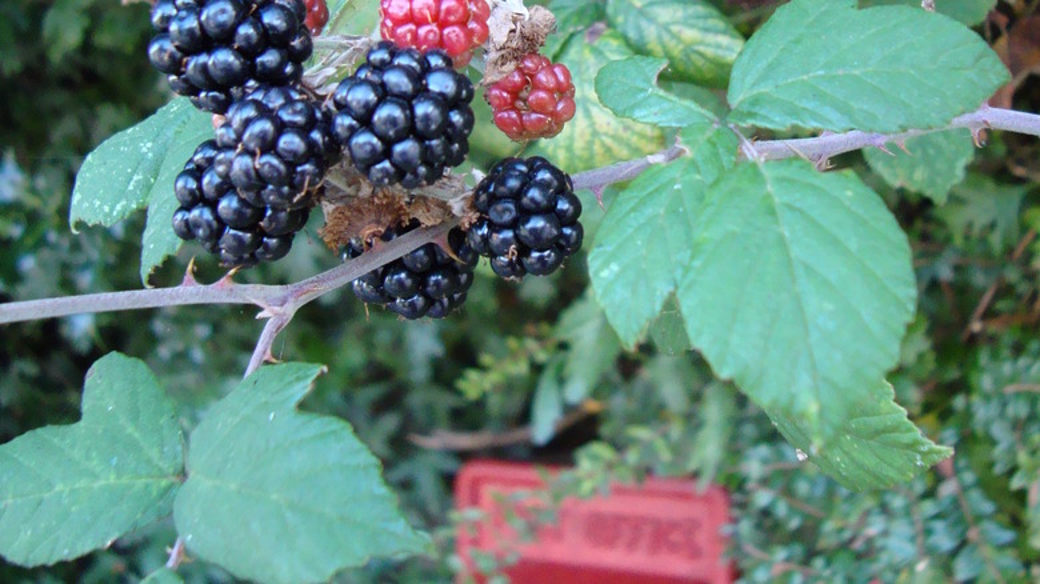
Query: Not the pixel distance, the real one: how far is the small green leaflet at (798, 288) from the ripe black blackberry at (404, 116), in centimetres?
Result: That's roughly 6.1 centimetres.
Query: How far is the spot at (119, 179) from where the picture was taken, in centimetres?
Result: That's 21.8 centimetres.
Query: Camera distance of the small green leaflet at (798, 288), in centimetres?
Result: 15.7 centimetres or so.
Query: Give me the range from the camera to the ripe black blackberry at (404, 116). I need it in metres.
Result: It's about 0.167 metres away.
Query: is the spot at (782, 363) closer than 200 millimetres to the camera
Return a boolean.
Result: true
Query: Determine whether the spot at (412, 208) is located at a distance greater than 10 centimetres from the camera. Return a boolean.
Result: true
